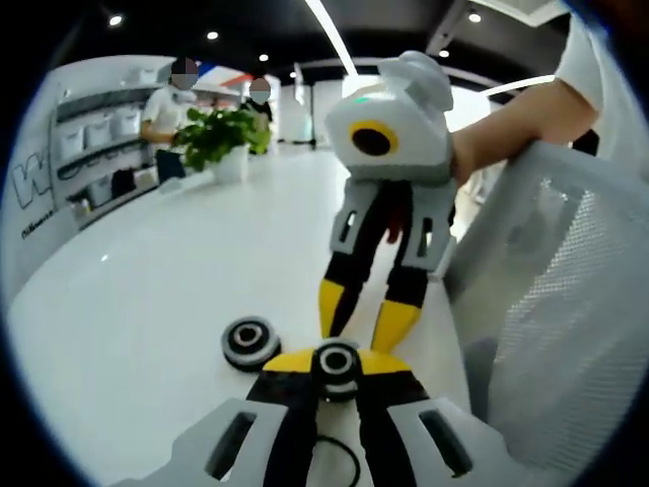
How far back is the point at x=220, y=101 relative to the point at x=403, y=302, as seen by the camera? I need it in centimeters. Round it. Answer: 234 cm.
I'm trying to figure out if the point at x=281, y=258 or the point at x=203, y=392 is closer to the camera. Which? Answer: The point at x=203, y=392.
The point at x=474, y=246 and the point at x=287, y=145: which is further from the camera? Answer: The point at x=287, y=145.
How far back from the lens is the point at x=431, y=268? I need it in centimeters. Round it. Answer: 12 cm.
